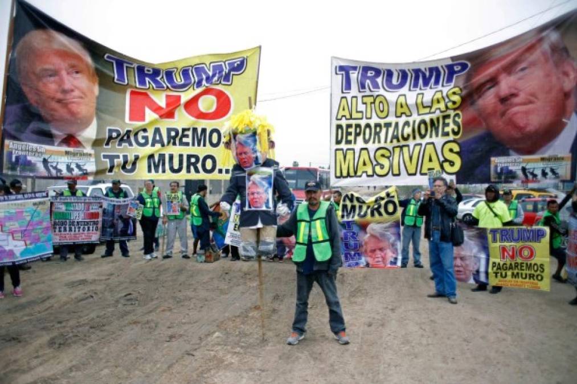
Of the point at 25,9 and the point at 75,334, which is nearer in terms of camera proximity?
the point at 75,334

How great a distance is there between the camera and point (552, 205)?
9102mm

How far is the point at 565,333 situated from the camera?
5785mm

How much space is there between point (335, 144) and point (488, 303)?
4.00 m

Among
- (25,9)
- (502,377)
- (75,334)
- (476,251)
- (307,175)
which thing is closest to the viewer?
(502,377)

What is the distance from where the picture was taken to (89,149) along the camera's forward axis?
7844 mm

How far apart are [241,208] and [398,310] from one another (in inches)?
124

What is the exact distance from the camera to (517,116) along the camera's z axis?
768cm

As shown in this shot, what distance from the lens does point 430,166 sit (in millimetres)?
8102

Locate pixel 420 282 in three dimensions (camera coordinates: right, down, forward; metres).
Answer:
(2.75, 1.89, 8.70)

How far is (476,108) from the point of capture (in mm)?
7969

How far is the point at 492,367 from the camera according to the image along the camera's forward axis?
4727 mm

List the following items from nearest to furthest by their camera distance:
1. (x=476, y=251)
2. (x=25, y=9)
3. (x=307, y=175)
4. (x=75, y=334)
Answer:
(x=75, y=334), (x=25, y=9), (x=476, y=251), (x=307, y=175)

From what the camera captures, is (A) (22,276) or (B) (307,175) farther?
(B) (307,175)

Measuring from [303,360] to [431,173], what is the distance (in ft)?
14.4

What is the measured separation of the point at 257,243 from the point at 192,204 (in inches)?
216

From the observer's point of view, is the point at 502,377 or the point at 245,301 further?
the point at 245,301

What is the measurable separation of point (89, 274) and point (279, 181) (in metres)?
6.02

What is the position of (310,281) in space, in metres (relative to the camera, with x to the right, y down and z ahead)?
(0.29, 1.21, 5.66)

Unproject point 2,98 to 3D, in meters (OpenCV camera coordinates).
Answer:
(-3.91, -1.28, 5.71)

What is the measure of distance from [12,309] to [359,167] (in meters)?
6.71

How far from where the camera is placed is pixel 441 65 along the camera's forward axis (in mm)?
8172

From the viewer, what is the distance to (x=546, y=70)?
746cm
